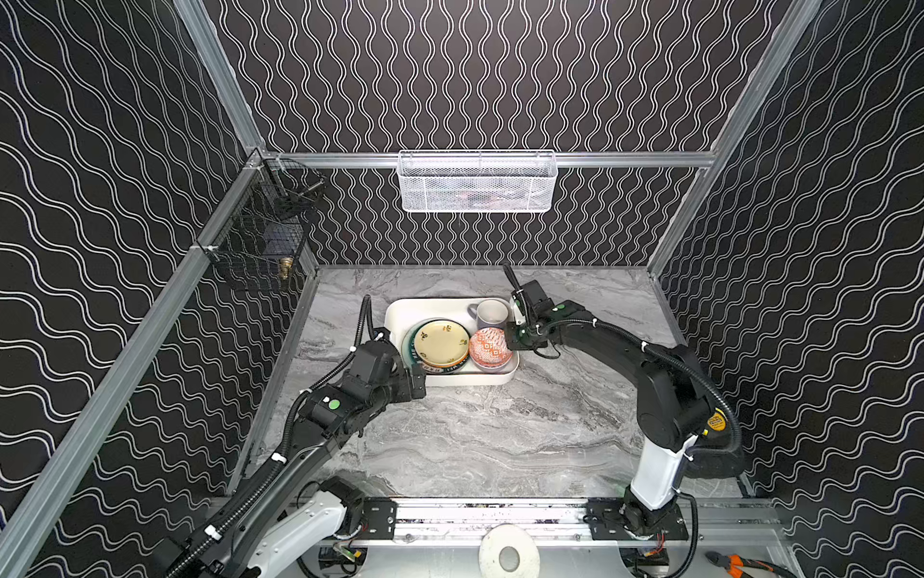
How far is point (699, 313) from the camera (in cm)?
103.1
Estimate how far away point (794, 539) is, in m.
0.73
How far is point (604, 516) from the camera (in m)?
0.76
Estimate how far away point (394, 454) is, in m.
0.85
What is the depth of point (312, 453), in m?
0.48
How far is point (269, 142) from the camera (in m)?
0.93
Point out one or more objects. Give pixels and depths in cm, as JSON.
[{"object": "black wire basket", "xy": [258, 245], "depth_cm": 95.6}, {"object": "white tape roll", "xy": [495, 538], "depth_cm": 73.4}, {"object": "orange handled pliers", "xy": [735, 564], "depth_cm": 70.2}]
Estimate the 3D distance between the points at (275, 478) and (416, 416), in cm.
47.2
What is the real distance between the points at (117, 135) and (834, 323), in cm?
122.8
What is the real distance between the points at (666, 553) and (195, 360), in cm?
104.6
